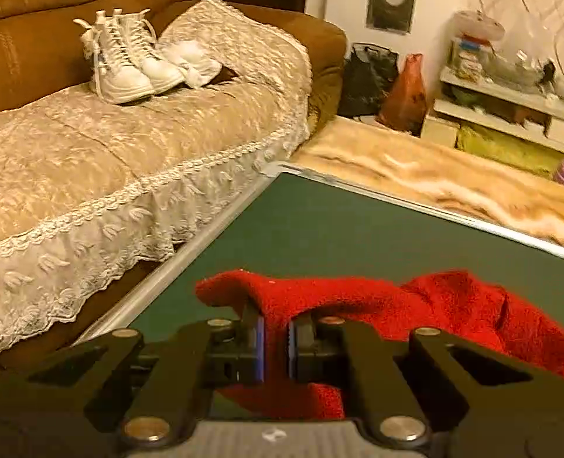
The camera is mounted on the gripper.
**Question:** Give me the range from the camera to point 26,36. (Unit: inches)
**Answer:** 36.1 in

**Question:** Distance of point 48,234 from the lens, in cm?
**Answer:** 60.6 cm

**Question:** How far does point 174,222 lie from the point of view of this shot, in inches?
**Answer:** 34.2 in

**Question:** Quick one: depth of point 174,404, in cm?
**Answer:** 6.6 cm

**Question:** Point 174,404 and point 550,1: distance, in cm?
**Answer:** 216.1 cm

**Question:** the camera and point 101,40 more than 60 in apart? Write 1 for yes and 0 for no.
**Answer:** 0

